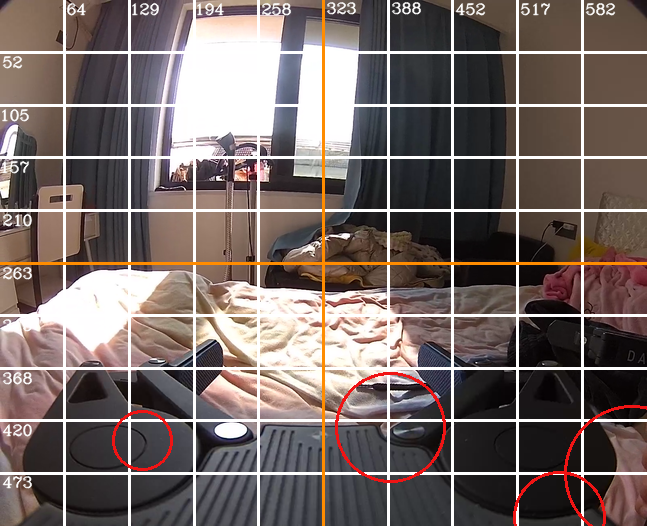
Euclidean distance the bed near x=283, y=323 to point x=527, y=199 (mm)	1909
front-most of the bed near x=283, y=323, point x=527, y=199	bed near x=283, y=323
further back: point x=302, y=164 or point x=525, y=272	point x=302, y=164
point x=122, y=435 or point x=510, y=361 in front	point x=122, y=435
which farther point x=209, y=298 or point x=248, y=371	point x=209, y=298
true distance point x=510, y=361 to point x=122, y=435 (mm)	574
